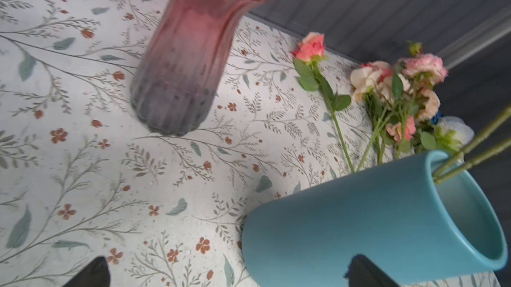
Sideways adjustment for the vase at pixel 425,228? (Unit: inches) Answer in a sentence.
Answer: Relative to the jaws, the side-to-side position of the vase at pixel 425,228 is 4.4 inches right.
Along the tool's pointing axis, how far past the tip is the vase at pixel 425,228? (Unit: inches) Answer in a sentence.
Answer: The axial distance from the jaws to the vase at pixel 425,228 is 1.5 inches.
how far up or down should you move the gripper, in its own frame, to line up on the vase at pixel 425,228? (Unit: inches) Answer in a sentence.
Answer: The up/down move of the end effector in its own frame that lines it up with the vase at pixel 425,228 is 0.9 inches down.
